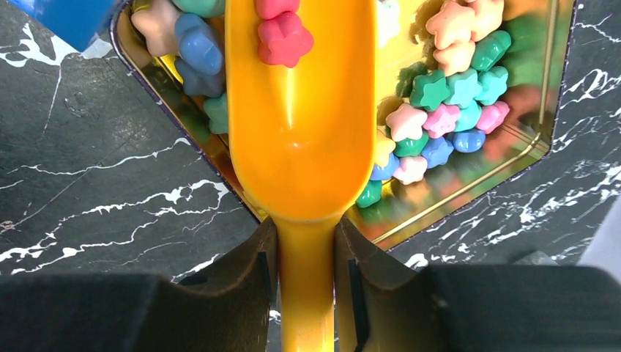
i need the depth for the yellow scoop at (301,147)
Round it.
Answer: Depth: 0.15 metres.
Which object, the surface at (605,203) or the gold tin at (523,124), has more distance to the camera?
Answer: The surface at (605,203), by depth.
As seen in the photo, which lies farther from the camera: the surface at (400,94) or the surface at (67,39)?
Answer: The surface at (400,94), I'd say.
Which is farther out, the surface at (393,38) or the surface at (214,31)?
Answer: The farther one is the surface at (393,38).
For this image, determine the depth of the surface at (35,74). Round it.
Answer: Estimated at 0.13 metres.
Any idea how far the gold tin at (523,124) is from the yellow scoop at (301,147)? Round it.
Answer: That's roughly 0.15 metres.
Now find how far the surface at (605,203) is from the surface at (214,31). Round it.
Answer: About 0.48 metres apart.
